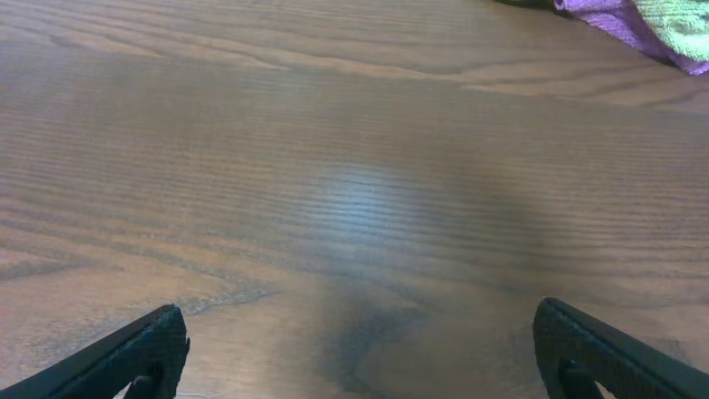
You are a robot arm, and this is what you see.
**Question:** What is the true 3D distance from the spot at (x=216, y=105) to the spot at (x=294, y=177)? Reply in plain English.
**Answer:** Straight line: 8.8 cm.

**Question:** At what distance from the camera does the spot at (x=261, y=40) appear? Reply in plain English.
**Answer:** About 30.6 cm.

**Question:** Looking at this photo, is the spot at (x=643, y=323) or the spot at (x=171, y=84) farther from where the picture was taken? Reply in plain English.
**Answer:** The spot at (x=171, y=84) sits farther back.

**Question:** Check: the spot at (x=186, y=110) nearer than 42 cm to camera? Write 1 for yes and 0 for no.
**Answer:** 1

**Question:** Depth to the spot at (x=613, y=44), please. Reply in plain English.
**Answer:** Approximately 31.8 cm.

